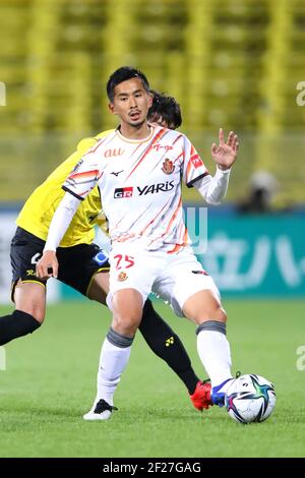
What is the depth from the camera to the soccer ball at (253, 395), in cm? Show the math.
Edges: (225, 398), (276, 398)
Physical size parallel to the image plane ≈ 26.3 cm
Size in pixels = 276 − 225 = 51 px
Focal length ≈ 2210 px
Depth = focal length × physical size ÷ size in pixels = 2210 × 26.3 ÷ 51 = 1139.7 cm
